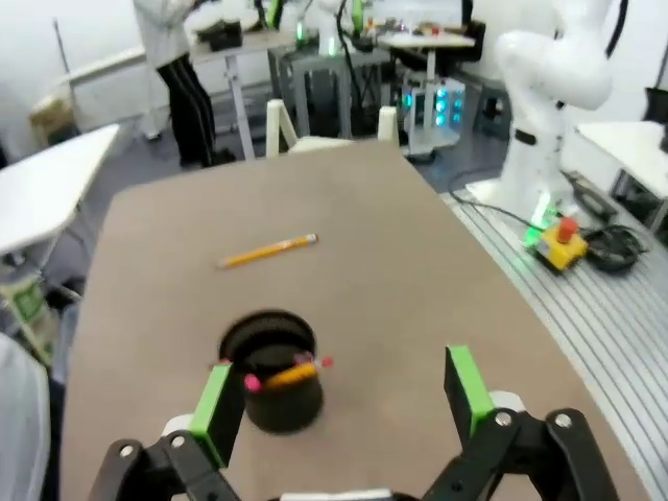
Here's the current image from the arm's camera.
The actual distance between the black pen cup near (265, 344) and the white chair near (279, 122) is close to 1.016 metres.
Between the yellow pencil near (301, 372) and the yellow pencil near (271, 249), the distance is 0.294 metres.
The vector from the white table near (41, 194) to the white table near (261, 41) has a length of 1.744 metres.
